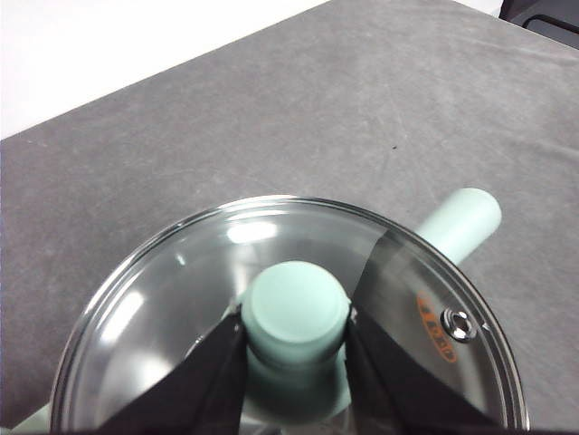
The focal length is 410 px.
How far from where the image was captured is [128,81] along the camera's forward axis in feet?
1.627

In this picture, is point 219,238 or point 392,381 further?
point 219,238

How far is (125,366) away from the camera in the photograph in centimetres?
14.9

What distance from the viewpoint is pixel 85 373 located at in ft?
0.466

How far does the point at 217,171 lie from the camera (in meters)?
0.411

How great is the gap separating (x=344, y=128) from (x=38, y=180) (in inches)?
12.38

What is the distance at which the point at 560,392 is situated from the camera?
0.946 ft

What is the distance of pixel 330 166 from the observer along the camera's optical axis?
0.424 metres

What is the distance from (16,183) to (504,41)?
0.646 m

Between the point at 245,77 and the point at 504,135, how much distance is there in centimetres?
31.3

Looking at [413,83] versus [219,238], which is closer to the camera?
[219,238]

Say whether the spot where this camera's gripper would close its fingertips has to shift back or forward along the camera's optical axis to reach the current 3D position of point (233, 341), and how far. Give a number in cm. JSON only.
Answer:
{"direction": "back", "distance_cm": 2.7}

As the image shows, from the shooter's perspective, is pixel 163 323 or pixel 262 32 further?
pixel 262 32

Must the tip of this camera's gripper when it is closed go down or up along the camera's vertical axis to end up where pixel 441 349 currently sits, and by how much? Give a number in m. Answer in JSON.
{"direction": "down", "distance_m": 0.020}

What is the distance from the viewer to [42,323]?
0.304m

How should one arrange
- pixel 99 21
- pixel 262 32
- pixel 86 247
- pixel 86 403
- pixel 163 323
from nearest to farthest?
pixel 86 403, pixel 163 323, pixel 86 247, pixel 99 21, pixel 262 32

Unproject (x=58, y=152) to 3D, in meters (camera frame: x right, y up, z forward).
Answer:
(-0.241, 0.066, 0.418)

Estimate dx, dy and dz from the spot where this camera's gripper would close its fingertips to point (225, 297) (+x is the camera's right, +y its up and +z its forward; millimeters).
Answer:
(-30, -4, 48)

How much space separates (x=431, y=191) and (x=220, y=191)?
0.207 meters

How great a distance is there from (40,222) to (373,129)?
0.344 m

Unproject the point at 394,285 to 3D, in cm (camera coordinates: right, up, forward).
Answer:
(4.1, -2.8, 17.2)

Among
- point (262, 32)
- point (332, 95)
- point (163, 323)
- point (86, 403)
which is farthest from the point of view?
point (262, 32)

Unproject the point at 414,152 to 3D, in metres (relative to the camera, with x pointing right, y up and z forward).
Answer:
(0.127, 0.070, 0.441)

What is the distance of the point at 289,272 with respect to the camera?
0.383 ft

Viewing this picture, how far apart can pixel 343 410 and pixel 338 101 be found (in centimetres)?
42.1

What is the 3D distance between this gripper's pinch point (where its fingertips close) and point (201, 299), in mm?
60

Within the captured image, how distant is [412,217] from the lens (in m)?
0.384
